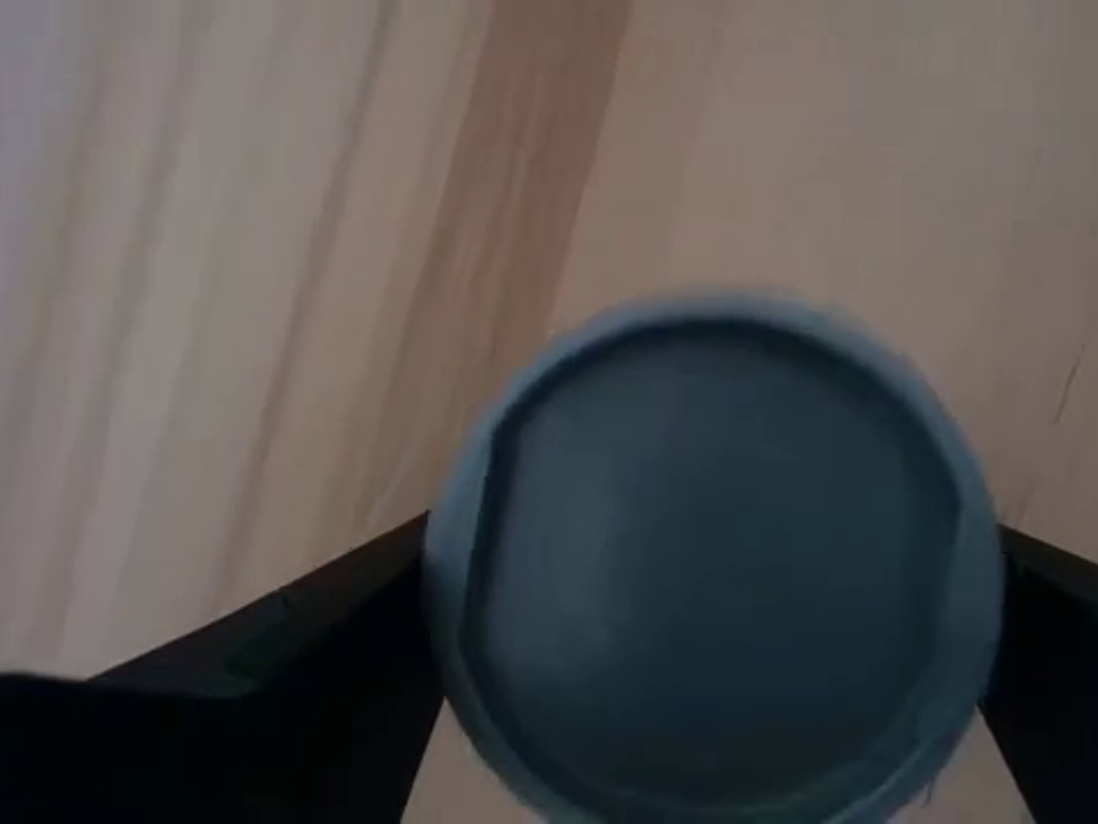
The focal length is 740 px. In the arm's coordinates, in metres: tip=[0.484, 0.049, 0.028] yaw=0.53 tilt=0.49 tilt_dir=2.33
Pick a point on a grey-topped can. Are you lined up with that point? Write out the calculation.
Grey-topped can: at (712, 557)
Going straight down, the gripper lands at: (718, 548)
Error right in the picture: about 0.000 m
Error up in the picture: about 0.000 m
Picture right, in the arm's axes = (cos(yaw), sin(yaw)) = (cos(0.53), sin(0.53)) = (0.863, 0.506)
Picture up, in the arm's axes = (-sin(yaw), cos(yaw)) = (-0.506, 0.863)
Move = error right * picture right + error up * picture up = 0.000 * (0.863, 0.506) + 0.000 * (-0.506, 0.863) = (0.000, 0.000) m
Target = tip + move = (0.484, 0.049) + (0.000, 0.000) = (0.484, 0.049) m
Length of the move = sqrt(0.000^2 + 0.000^2) = 0.000 m
Lined up (within 0.02 m)? 0.000 < 0.02, so yes
